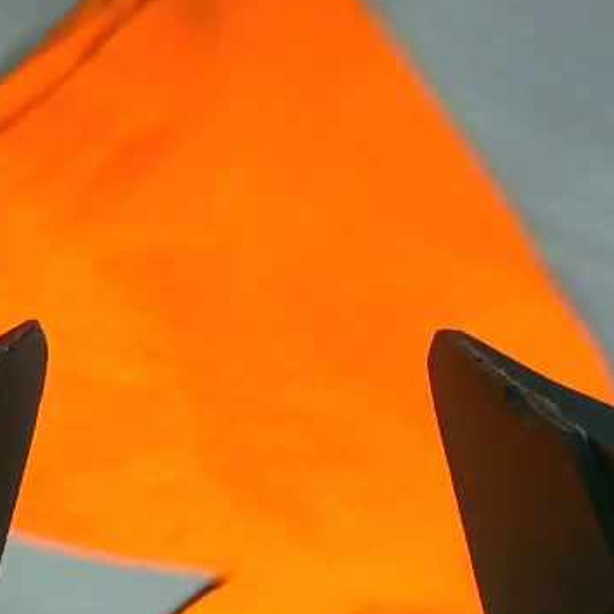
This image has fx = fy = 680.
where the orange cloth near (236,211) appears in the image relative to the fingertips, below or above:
above
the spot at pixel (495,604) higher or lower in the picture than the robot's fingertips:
lower
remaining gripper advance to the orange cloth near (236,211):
84 millimeters
